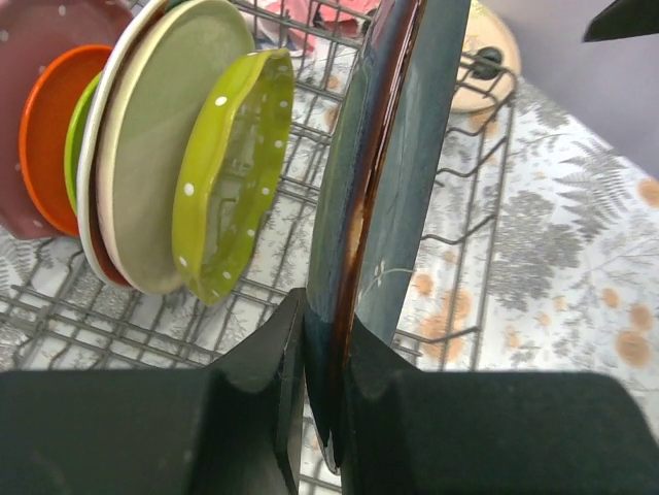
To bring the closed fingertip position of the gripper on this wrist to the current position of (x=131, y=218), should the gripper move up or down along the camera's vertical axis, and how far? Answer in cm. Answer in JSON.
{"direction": "up", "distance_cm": 3.7}

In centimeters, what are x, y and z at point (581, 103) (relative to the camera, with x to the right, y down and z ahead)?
(35.8, -20.3, 55.0)

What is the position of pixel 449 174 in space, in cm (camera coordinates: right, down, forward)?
(14.8, -8.8, 46.4)

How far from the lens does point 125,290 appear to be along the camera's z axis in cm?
35.9

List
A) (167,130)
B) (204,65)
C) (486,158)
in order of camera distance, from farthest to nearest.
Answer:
1. (486,158)
2. (204,65)
3. (167,130)

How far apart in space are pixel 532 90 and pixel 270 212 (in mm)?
404

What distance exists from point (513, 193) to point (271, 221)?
11.27 inches

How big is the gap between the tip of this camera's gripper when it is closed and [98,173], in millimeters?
135

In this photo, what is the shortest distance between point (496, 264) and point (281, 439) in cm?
41.4

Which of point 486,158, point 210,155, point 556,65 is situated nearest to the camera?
point 210,155

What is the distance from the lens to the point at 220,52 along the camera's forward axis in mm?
278

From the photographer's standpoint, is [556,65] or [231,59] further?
[556,65]

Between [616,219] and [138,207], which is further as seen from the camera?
[616,219]

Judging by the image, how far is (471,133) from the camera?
0.489 m

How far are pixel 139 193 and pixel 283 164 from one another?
0.217 metres

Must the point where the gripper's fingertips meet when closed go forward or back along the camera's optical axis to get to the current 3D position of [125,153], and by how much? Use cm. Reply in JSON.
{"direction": "forward", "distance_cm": 6.1}

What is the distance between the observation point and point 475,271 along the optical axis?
428 millimetres

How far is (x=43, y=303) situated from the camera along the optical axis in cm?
34.3

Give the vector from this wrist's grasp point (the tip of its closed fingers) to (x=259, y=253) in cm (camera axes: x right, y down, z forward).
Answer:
(-5.8, -1.6, 24.3)

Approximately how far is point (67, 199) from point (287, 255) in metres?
0.190

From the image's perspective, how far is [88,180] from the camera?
0.643ft

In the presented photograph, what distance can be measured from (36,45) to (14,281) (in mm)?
200

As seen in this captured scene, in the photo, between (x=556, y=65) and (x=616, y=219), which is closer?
(x=616, y=219)

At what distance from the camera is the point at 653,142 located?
1.733 ft

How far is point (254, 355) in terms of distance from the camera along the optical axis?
8.6cm

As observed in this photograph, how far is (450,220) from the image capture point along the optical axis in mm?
444

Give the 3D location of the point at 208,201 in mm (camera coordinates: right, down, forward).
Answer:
(-61, -27, 218)
